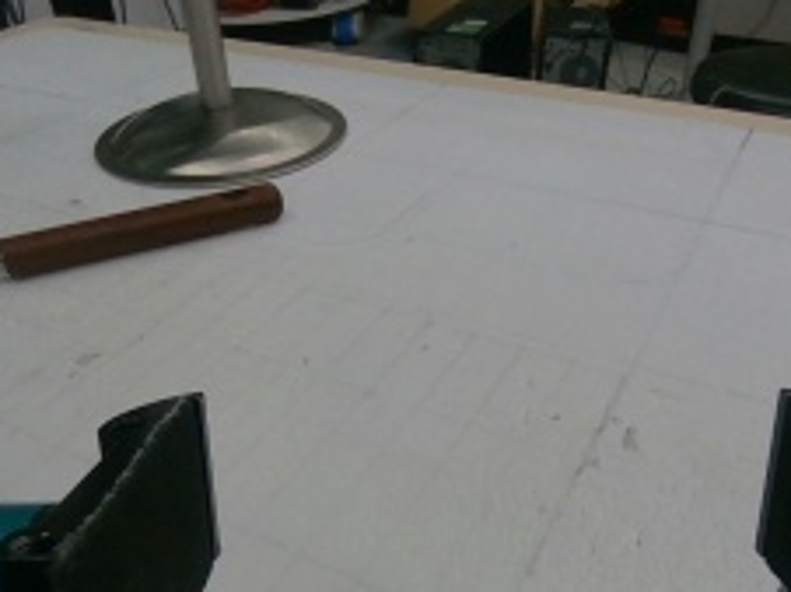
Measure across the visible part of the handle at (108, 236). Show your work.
Real span ≈ 12.6 cm
Edges: (0, 261), (280, 198)
Apparent span = √((280 - 0)² + (261 - 198)²) = 287 px
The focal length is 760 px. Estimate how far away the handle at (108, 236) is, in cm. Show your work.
Depth = focal length × real span / apparent span = 760 × 12.6 / 287 = 33.4 cm
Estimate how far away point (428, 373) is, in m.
0.276
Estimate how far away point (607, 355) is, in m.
0.281
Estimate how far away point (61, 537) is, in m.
0.068
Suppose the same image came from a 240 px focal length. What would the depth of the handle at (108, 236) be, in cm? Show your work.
Depth = focal length × real span / apparent span = 240 × 12.6 / 287 = 10.5 cm
